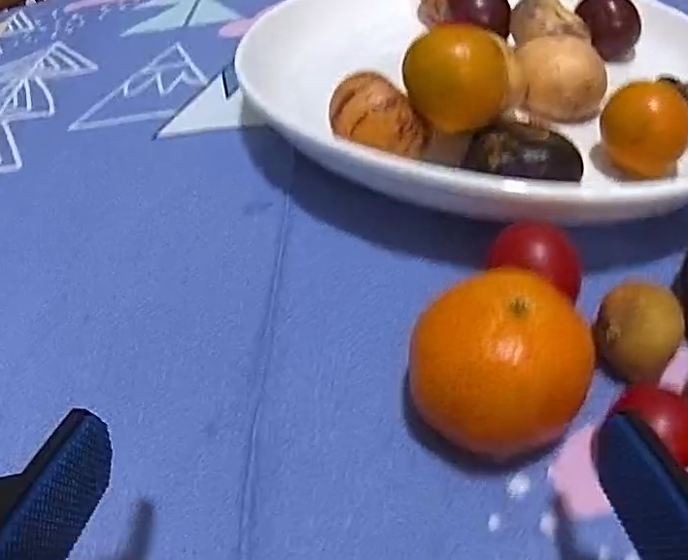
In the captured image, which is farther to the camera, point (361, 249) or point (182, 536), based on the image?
point (361, 249)

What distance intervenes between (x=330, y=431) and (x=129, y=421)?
60mm

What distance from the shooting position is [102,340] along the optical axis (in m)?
0.19

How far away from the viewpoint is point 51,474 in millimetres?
86

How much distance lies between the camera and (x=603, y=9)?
277 millimetres

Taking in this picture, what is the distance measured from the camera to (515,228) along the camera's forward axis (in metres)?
0.17

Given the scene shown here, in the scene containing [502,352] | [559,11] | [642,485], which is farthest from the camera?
[559,11]

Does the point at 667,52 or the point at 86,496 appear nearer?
the point at 86,496

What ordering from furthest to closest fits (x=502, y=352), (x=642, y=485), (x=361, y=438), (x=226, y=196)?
(x=226, y=196)
(x=361, y=438)
(x=502, y=352)
(x=642, y=485)

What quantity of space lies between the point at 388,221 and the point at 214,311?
7.2cm

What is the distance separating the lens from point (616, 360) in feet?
0.52

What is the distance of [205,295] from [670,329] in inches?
5.83

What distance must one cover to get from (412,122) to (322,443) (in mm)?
111

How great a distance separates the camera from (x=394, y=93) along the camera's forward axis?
0.650ft

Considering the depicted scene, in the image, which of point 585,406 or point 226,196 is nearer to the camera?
point 585,406

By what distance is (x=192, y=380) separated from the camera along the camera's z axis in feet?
0.58

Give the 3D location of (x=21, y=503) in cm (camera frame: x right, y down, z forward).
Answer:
(-4.9, 3.4, 7.7)

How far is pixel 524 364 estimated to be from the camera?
130 mm

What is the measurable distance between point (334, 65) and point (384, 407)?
0.654 ft

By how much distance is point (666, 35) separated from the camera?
29.0 cm

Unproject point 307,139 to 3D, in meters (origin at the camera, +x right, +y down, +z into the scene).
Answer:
(-0.012, -0.047, 0.197)

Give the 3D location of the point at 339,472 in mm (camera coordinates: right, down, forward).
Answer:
(-1, 51, 152)
